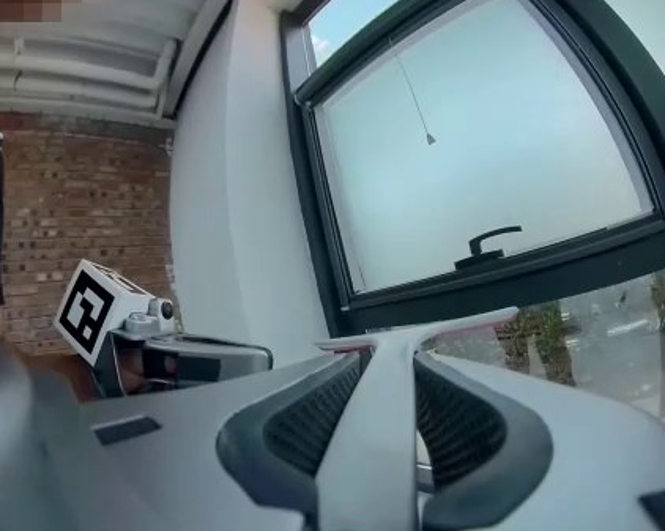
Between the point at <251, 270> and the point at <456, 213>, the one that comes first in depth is the point at <456, 213>.
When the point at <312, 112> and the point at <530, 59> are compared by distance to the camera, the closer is the point at <530, 59>.
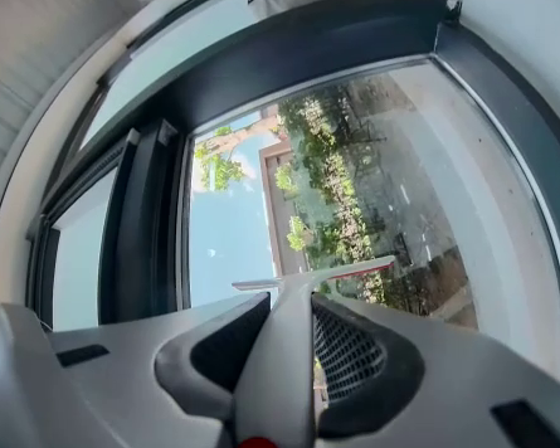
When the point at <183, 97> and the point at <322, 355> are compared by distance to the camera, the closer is the point at <322, 355>.
